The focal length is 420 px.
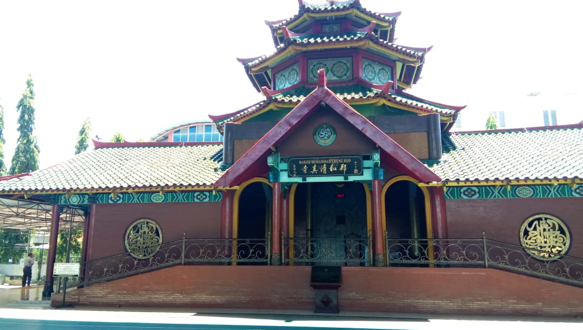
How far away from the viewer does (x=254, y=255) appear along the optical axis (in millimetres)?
14289

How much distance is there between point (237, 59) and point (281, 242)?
977 centimetres

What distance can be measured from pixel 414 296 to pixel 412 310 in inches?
14.8

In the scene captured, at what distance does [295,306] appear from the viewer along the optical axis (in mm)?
11562

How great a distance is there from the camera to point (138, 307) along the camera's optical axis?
12281 millimetres

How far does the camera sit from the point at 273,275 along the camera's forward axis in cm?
1185

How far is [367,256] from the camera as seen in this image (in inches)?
588

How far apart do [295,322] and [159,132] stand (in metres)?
38.7

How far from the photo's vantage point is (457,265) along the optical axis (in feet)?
41.7

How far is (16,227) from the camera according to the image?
24000 mm

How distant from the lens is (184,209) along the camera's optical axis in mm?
14711

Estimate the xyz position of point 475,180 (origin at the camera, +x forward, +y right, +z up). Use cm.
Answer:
(1196, 519, -45)

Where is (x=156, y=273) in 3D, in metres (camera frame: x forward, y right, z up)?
(12.51, -3.99, -3.19)

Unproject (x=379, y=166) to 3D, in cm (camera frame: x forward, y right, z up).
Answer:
(1233, 255, -4)

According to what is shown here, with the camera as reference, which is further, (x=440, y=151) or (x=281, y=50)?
(x=281, y=50)

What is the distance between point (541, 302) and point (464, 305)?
6.20ft

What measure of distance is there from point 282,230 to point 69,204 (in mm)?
8180

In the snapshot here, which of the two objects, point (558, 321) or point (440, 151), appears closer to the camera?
point (558, 321)

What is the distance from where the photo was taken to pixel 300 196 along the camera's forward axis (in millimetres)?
16094

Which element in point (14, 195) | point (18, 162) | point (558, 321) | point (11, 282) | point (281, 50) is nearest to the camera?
point (558, 321)

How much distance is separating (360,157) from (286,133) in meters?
2.26

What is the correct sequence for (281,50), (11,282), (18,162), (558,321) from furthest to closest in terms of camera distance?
(18,162) → (11,282) → (281,50) → (558,321)

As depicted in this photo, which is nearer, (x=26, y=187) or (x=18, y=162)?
(x=26, y=187)
